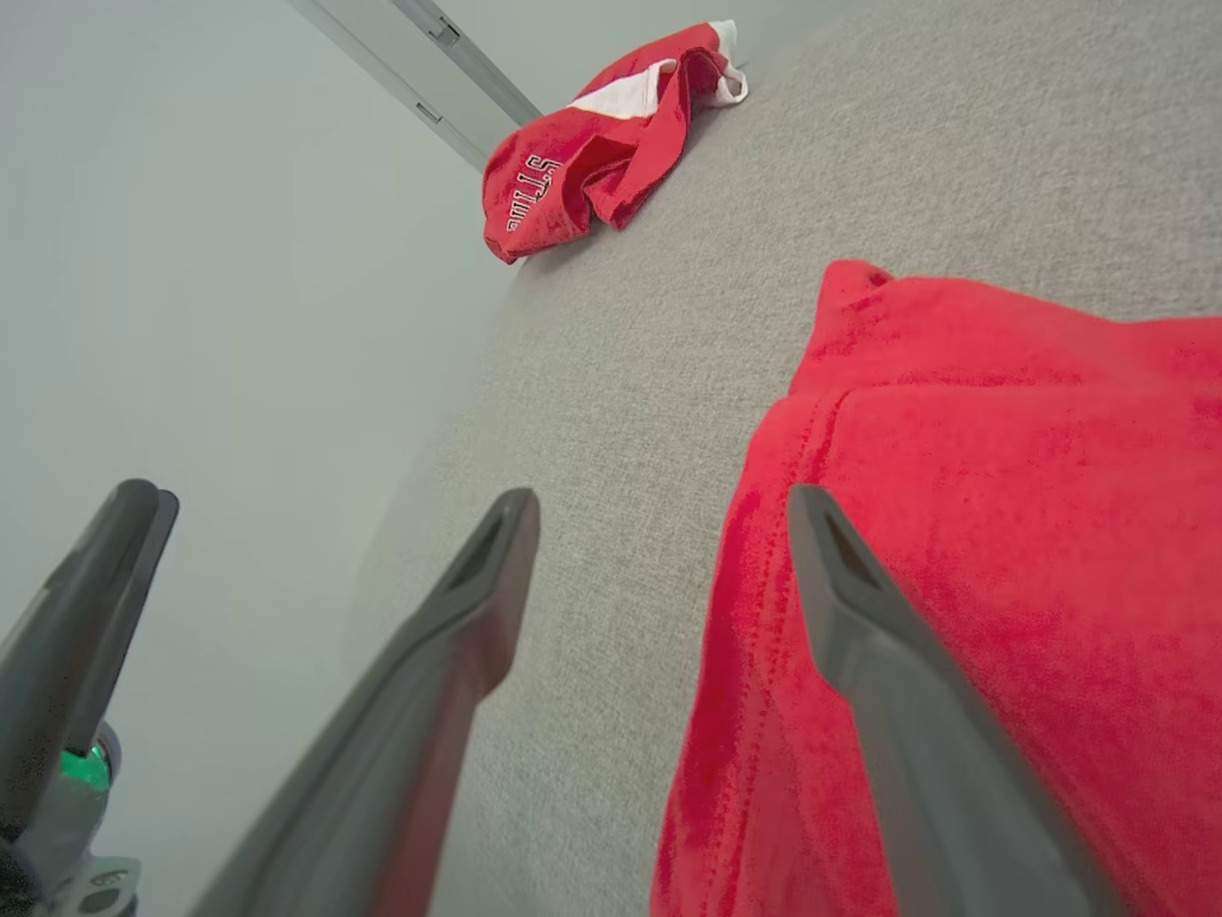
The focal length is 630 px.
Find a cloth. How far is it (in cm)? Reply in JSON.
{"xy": [589, 157], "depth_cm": 38.4}
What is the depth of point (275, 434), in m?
0.732
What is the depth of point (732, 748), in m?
0.139
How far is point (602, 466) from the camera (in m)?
0.269
